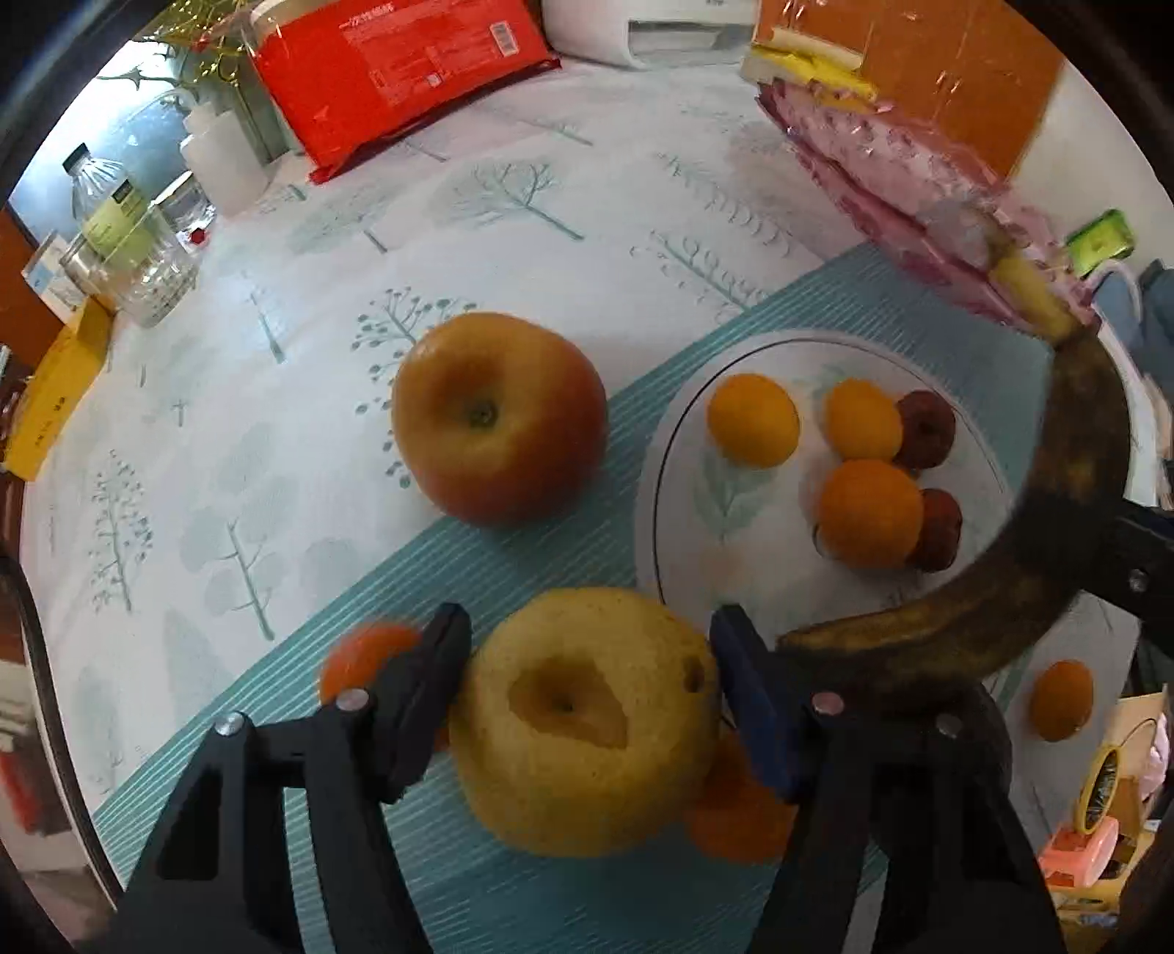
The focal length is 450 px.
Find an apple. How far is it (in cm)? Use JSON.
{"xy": [499, 409], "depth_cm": 11.7}
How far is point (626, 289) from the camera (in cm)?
19.5
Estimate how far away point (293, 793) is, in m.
0.122
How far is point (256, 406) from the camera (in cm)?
18.1
